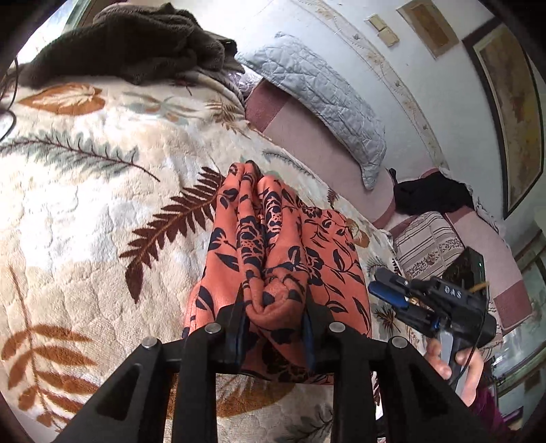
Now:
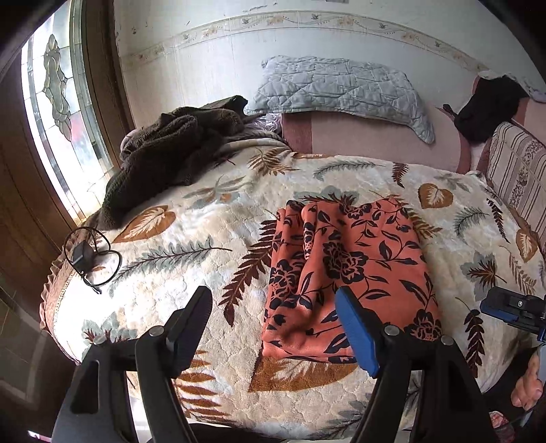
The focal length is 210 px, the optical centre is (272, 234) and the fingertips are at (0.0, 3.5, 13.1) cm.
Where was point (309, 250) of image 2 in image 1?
[279, 222]
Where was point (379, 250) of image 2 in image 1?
[333, 258]
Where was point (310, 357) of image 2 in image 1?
[256, 371]
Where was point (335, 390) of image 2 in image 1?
[272, 413]
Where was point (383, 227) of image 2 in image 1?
[334, 236]
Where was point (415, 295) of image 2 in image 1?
[363, 318]
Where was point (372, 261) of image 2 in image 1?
[328, 268]
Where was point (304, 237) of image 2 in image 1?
[267, 206]
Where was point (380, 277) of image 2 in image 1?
[336, 288]
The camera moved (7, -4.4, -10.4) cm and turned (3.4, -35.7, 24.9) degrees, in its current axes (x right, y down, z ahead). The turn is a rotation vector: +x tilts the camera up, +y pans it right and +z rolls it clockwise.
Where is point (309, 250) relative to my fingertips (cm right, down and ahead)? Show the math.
Same point in image 1: (279, 222)
Lens distortion: small
Without the rotation = (279, 222) rotated by (-3.4, 35.7, -24.9) degrees = (423, 197)
Shift in x = 423 - 309 = 114 px
Pixels from centre = 423 - 272 = 151 px
Depth = (focal length * move right - pixels from centre * move ahead) / shift = (210 * 7 - 151 * (-10.4)) / 114 = (1470 - (-1570.4)) / 114 = 3040.4 / 114 = 26.7 cm
Right of the camera = (x - centre x) * depth / focal length = (309 - 272) * 26.7 / 210 = 4.7 cm
Down from the camera = (y - centre y) * depth / focal length = (250 - 234) * 26.7 / 210 = 2.0 cm
From the fingertips = (right, down, depth) - fingertips = (4.7, 2.0, 26.7) - (0.0, 3.5, 13.1) = (4.7, -1.5, 13.6) cm
Between the fingers? no
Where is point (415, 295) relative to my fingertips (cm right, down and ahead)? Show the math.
Same point in image 1: (363, 318)
Lens distortion: significant, but it mostly cancels in the depth
Without the rotation = (363, 318) rotated by (-3.4, 35.7, -24.9) degrees = (709, 280)
Shift in x = 709 - 415 = 294 px
Pixels from centre = 709 - 272 = 437 px
Depth = (focal length * move right - pixels from centre * move ahead) / shift = (210 * 7 - 437 * (-10.4)) / 294 = (1470 - (-4544.8)) / 294 = 6014.8 / 294 = 20.5 cm
Right of the camera ~ 17.6 cm
Down from the camera ~ 7.4 cm
From the fingertips = (right, down, depth) - fingertips = (17.6, 7.4, 20.5) - (0.0, 3.5, 13.1) = (17.6, 3.9, 7.4) cm
Between the fingers? no
